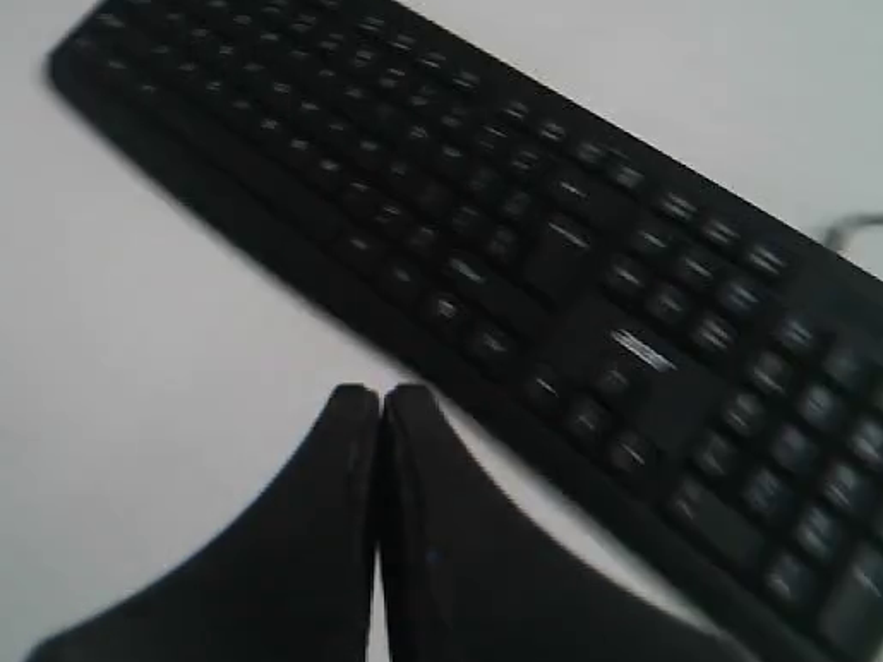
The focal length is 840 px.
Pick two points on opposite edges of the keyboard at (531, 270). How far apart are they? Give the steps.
Physical size ≈ 13.6 cm
Opposite edges: (441, 386), (635, 140)
Size in the image = √((635 - 441)² + (386 - 140)²) = 313 px
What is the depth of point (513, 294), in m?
0.346
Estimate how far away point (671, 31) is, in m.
0.409
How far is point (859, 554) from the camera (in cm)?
28.9
